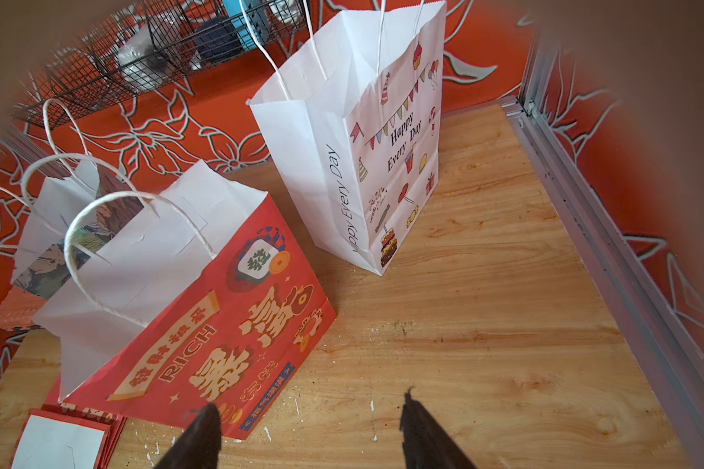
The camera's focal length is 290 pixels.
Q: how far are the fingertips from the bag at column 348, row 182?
27.5 cm.

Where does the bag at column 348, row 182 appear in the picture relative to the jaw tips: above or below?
Above.

